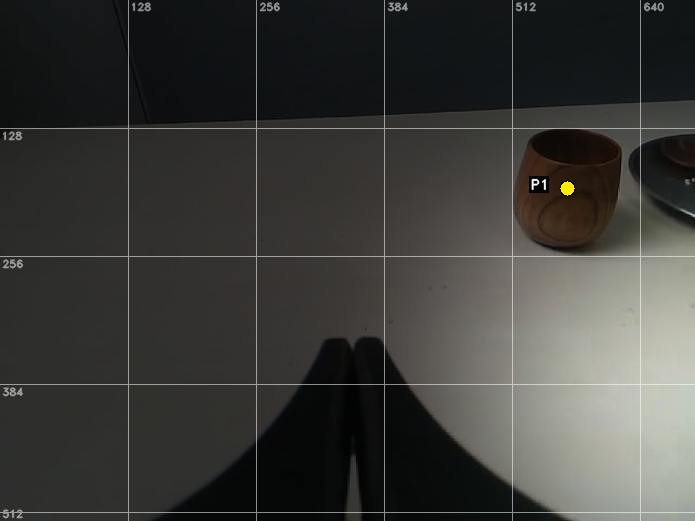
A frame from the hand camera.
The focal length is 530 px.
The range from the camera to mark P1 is 387 mm.
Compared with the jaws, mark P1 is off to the right.
